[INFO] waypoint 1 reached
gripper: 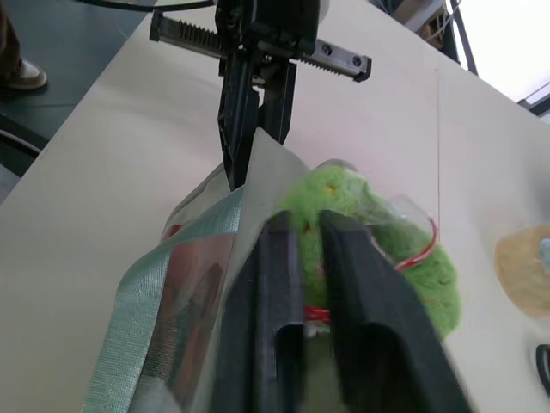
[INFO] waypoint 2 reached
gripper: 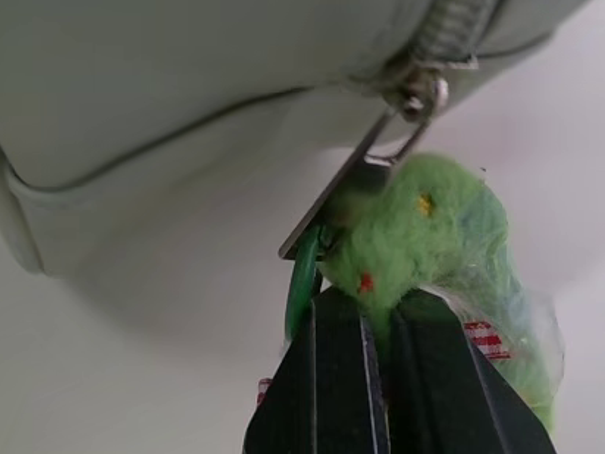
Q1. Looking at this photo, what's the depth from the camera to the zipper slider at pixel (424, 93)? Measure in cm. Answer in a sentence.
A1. The zipper slider at pixel (424, 93) sits 8.2 centimeters from the camera.

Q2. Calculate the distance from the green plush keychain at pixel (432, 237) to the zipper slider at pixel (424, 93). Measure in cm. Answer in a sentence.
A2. distance from the green plush keychain at pixel (432, 237) to the zipper slider at pixel (424, 93) is roughly 2.2 centimeters

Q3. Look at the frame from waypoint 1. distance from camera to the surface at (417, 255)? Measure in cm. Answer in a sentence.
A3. The surface at (417, 255) lies at roughly 11.2 centimeters from the camera.

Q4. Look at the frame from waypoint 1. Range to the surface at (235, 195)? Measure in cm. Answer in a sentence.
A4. From the lens, the surface at (235, 195) is about 14.0 centimeters away.

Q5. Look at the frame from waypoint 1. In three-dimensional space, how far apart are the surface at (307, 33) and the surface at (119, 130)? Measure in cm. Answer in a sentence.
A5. Between the surface at (307, 33) and the surface at (119, 130), the distance is 18.6 centimeters.

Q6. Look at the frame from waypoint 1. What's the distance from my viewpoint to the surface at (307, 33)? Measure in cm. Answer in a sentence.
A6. The photo places the surface at (307, 33) at a depth of 16.4 centimeters.

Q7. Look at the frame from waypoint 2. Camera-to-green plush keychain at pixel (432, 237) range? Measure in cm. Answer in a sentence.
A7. From the lens, the green plush keychain at pixel (432, 237) is about 9.0 centimeters away.

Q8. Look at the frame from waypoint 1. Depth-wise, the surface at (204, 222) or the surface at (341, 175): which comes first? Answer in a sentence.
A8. The nearer to the camera, of the surface at (204, 222) and the surface at (341, 175), is the surface at (341, 175).

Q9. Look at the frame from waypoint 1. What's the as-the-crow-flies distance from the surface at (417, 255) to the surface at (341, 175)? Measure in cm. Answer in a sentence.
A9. A string stretched from the surface at (417, 255) to the surface at (341, 175) would measure 3.7 centimeters.

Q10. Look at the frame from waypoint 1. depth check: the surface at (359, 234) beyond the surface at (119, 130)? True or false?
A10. false

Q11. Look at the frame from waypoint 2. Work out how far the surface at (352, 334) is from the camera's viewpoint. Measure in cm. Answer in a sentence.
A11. The camera depth at the surface at (352, 334) is 7.4 centimeters.

